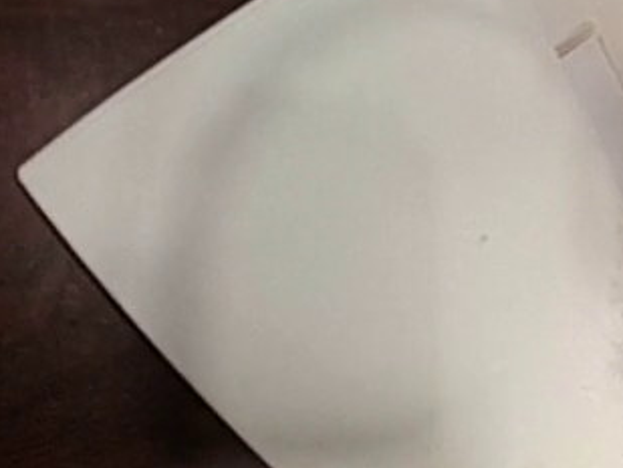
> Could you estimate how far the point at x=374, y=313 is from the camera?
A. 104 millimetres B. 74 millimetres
A.
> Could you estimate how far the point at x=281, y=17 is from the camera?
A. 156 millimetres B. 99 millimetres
B.
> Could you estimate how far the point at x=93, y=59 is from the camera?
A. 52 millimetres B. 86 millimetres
B.
